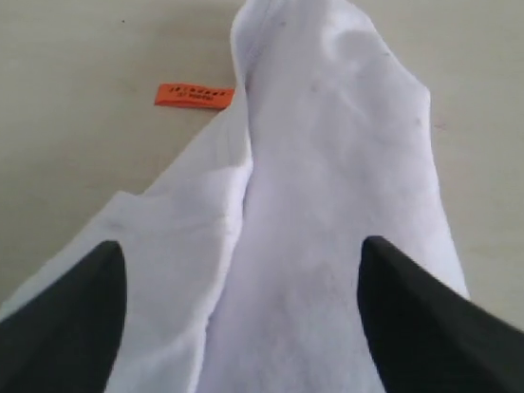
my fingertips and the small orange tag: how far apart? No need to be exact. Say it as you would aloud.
eighteen centimetres

